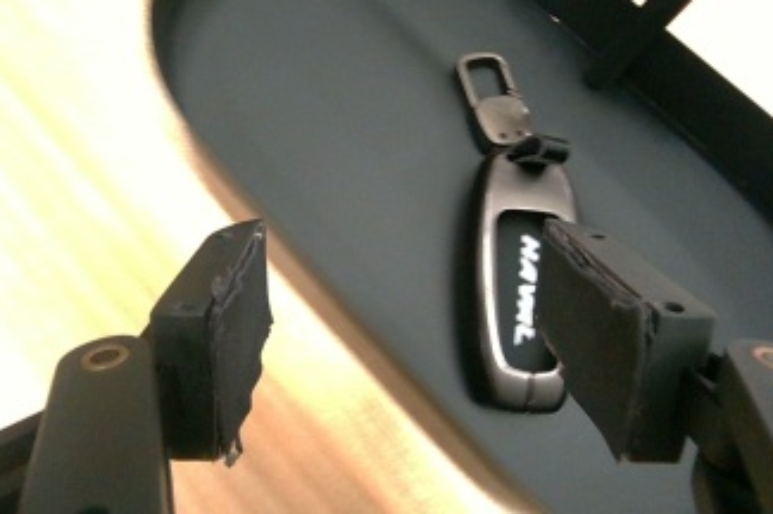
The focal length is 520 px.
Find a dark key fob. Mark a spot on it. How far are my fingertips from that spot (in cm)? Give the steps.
Where the fingertips would meet: pixel (399, 258), depth ≈ 11.2 cm
Dark key fob: pixel (524, 191), depth ≈ 17.8 cm
Ahead = object depth − fingertip depth = 17.8 − 11.2 = 6.6 cm
Right of the fingertips ≈ 4.8 cm
Down from the fingertips ≈ -1.9 cm
Total distance = √(ahead² + right² + down²) = √(6.6² + 4.8² + (-1.9)²) = 8.4 cm
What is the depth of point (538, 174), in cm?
18.0
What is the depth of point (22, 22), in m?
0.21
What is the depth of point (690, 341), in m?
0.07
